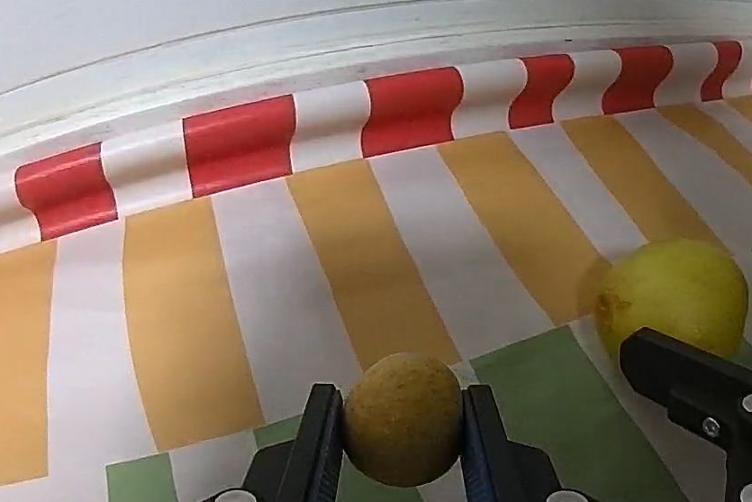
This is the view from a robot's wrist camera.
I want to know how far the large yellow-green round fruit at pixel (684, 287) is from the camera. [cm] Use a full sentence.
The large yellow-green round fruit at pixel (684, 287) sits 14.2 cm from the camera.

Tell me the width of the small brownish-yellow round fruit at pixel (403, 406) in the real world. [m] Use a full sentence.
In reality, the small brownish-yellow round fruit at pixel (403, 406) is 0.023 m wide.

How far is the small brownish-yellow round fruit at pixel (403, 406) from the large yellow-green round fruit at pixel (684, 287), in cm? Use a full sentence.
The real-world distance between the small brownish-yellow round fruit at pixel (403, 406) and the large yellow-green round fruit at pixel (684, 287) is approximately 9.0 cm.

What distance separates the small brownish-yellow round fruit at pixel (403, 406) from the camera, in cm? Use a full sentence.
Measured from the camera, the small brownish-yellow round fruit at pixel (403, 406) is 10.6 cm away.

